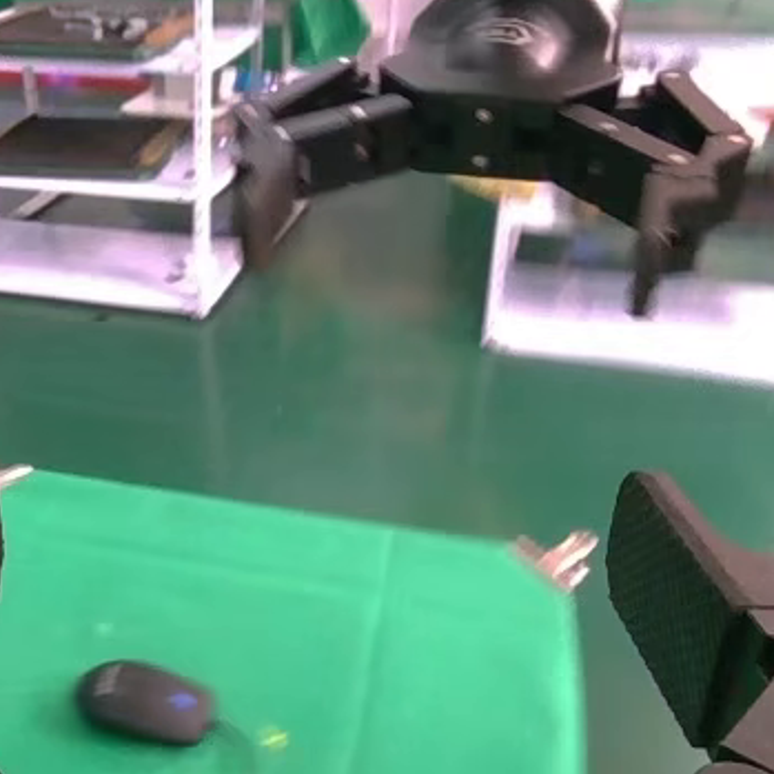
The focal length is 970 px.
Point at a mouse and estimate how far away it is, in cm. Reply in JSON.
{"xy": [143, 704], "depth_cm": 67.1}
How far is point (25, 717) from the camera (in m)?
0.685
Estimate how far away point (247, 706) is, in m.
0.692
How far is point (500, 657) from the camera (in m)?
0.723
